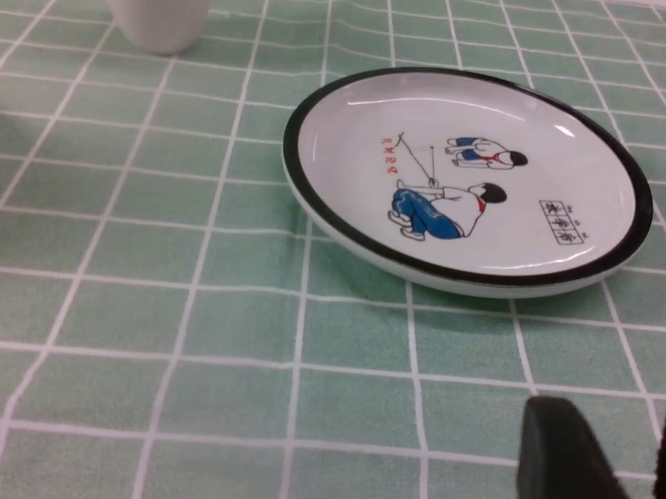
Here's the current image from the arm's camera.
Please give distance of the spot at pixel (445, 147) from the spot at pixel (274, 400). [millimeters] 196 millimeters
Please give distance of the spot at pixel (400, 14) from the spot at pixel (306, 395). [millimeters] 369 millimeters
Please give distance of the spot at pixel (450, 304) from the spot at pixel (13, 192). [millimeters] 213 millimeters
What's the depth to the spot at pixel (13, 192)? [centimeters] 33 centimeters
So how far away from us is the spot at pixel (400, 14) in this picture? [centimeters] 53 centimeters
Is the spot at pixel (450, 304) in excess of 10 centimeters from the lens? Yes
